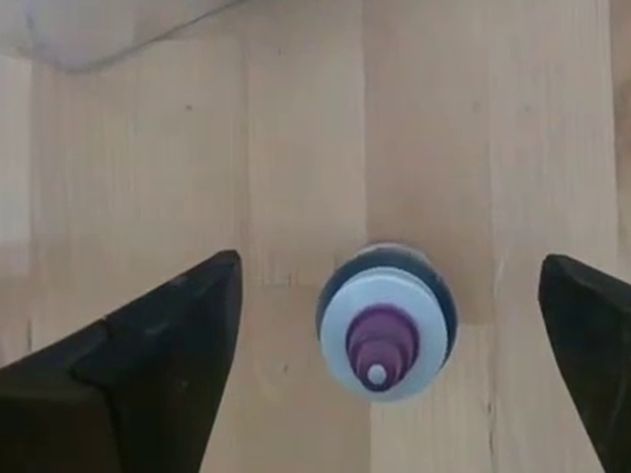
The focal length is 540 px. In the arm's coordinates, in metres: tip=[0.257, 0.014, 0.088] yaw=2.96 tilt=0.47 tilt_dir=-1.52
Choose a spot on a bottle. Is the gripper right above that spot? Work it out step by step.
Bottle: pixel (386, 323)
Going straight down, the gripper lands at: (394, 290)
Error right in the picture ~ -0.002 m
Error up in the picture ~ -0.006 m
Picture right, in the arm's axes = (cos(yaw), sin(yaw)) = (cos(2.96), sin(2.96)) = (-0.984, 0.181)
Picture up, in the arm's axes = (-sin(yaw), cos(yaw)) = (-0.181, -0.984)
Move = error right * picture right + error up * picture up = -0.002 * (-0.984, 0.181) + (-0.006) * (-0.181, -0.984) = (0.003, 0.006) m
New position = tip + move = (0.257, 0.014) + (0.003, 0.006) = (0.260, 0.020) m
Length of the move = sqrt(0.003**2 + 0.006**2) = 0.007 m
Lined up (within 0.02 m)? 0.007 < 0.02, so yes
